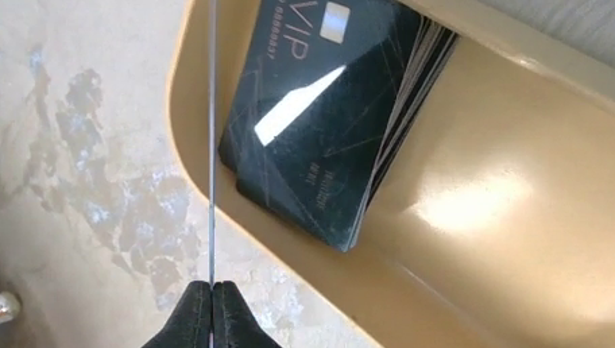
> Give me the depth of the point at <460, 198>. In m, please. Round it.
0.21 m.
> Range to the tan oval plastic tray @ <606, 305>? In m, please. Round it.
0.19 m.
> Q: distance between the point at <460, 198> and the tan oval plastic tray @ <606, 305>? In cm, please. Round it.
6 cm.
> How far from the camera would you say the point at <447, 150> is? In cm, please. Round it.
21 cm.
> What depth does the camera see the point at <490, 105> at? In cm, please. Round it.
20 cm.
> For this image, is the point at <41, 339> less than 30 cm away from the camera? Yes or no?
No.
